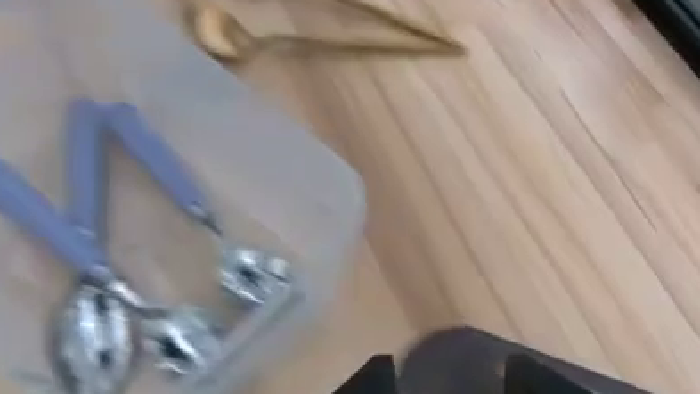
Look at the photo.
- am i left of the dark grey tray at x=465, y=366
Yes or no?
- Yes.
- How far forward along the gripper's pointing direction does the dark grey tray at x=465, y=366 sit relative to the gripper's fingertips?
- The dark grey tray at x=465, y=366: 0.166 metres.
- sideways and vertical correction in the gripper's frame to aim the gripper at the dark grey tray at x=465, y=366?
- The gripper should go 0.019 metres to the right and 0.092 metres down.
